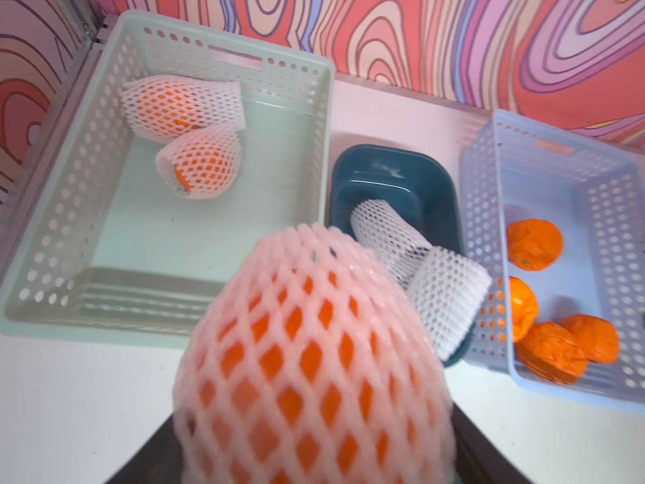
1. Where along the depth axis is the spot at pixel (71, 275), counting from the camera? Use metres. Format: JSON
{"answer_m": 0.266}
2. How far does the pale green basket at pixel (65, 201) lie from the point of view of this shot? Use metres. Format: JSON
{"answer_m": 0.247}
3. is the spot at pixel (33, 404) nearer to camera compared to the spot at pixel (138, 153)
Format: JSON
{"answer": true}
